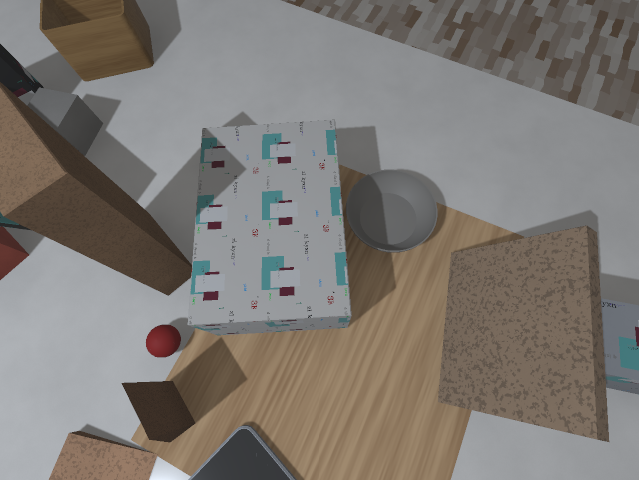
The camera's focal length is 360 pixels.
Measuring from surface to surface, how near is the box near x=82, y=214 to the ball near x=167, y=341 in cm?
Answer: 3
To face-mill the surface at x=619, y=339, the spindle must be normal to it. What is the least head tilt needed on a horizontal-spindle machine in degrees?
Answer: 90
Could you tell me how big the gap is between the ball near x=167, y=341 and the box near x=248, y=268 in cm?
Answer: 3
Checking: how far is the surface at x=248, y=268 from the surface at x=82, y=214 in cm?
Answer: 11
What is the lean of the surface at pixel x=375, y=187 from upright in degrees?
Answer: 41
